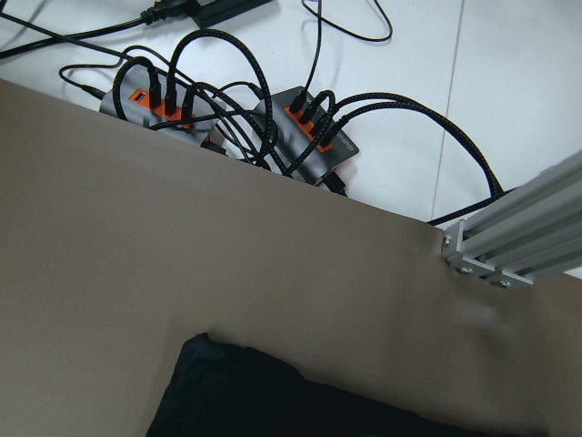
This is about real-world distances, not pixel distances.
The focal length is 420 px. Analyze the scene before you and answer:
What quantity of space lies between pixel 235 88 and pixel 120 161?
17.0 centimetres

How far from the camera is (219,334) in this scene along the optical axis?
28.0cm

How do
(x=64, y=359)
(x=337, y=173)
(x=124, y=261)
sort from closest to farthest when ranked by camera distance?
(x=64, y=359) → (x=124, y=261) → (x=337, y=173)

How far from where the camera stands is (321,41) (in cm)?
48.8

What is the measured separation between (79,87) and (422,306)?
14.26 inches

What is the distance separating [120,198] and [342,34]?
0.339 metres

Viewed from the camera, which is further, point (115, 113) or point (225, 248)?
point (115, 113)

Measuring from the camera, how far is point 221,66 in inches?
17.46

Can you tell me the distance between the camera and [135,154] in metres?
0.313

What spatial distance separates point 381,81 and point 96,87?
0.304 m

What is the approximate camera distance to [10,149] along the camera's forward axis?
0.968ft

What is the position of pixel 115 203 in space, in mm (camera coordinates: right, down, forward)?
(-124, -12, 297)

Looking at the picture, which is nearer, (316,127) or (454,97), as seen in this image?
(316,127)

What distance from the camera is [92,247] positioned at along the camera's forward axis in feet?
0.928

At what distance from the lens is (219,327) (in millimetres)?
282

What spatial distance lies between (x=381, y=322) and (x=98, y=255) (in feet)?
0.661

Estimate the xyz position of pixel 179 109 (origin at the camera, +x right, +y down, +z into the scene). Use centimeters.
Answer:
(-10.1, -10.1, 38.4)

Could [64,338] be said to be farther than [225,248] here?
No

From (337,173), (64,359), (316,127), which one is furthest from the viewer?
(337,173)

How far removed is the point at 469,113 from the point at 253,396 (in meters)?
0.410

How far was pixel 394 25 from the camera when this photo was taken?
1.720 feet

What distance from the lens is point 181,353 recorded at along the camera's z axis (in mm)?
270

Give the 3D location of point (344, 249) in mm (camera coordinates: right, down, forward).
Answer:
(40, 22, 320)
